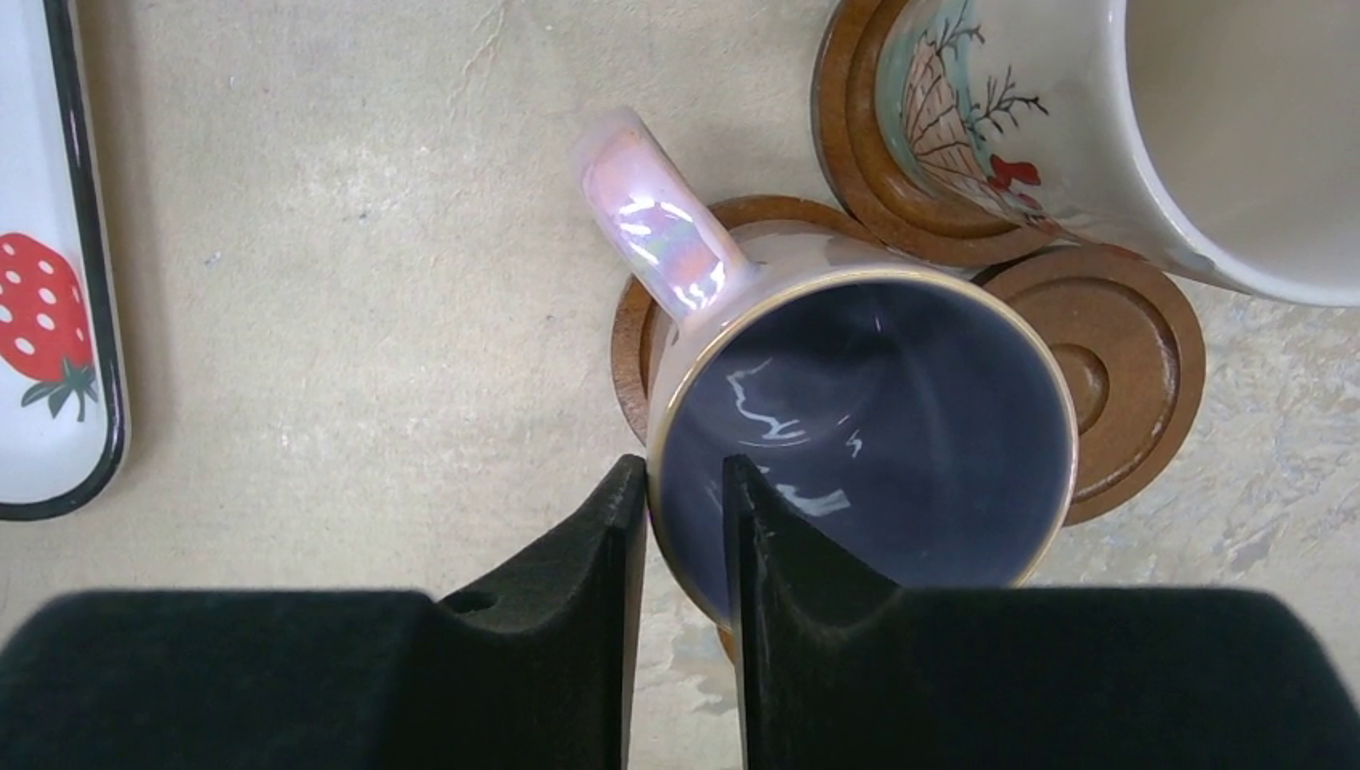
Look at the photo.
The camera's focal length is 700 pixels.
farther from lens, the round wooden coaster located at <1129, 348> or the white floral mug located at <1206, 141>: the round wooden coaster
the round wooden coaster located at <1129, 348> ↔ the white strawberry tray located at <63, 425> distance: 389mm
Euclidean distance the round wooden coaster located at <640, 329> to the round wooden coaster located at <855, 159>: 91mm
